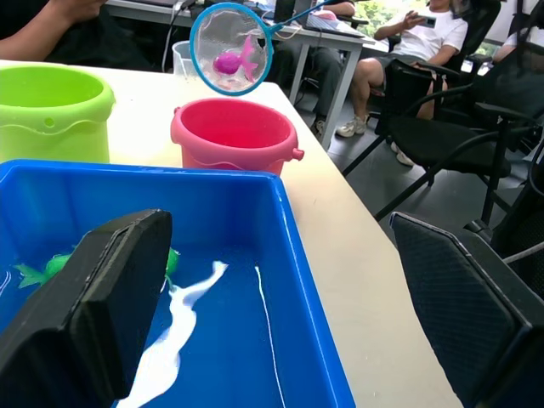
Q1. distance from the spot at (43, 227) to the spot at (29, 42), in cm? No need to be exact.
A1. 84

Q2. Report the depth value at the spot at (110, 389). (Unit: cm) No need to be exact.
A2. 6

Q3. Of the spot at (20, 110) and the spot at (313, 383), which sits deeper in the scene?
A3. spot at (20, 110)

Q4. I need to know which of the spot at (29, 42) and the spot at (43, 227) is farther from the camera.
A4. spot at (29, 42)

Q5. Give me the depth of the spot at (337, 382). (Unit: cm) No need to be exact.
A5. 14

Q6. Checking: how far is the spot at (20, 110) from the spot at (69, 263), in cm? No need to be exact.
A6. 25

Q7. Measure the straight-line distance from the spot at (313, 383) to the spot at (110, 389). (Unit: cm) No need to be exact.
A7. 11

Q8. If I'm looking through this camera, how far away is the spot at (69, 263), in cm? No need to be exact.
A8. 6

